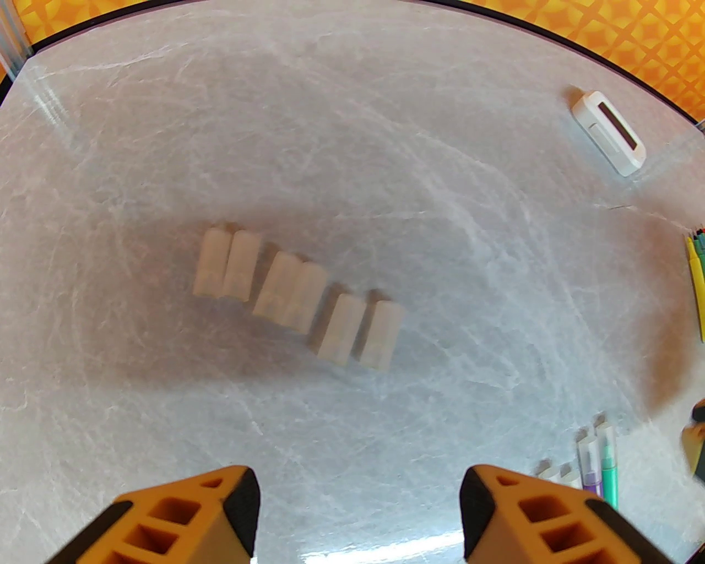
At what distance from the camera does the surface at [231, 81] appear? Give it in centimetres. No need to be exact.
Approximately 23 cm

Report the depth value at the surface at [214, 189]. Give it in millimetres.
Approximately 206 mm

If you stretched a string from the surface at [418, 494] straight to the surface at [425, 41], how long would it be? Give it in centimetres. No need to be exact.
Approximately 35 cm

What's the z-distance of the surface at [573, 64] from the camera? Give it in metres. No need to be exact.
Approximately 0.31 m

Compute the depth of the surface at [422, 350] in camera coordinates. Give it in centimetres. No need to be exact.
Approximately 21 cm

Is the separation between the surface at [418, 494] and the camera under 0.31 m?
Yes

